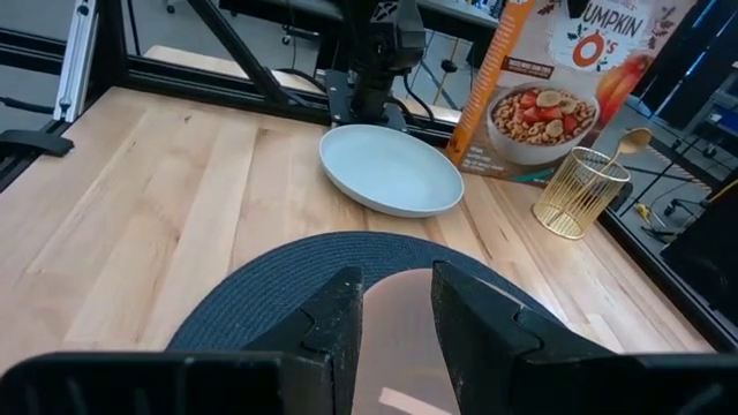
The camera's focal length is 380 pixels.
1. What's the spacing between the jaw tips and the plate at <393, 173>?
~415 mm.
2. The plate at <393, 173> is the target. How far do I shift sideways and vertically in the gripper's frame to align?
Right by 29 mm, then down by 80 mm.
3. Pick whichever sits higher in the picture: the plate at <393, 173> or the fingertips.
The plate at <393, 173>.
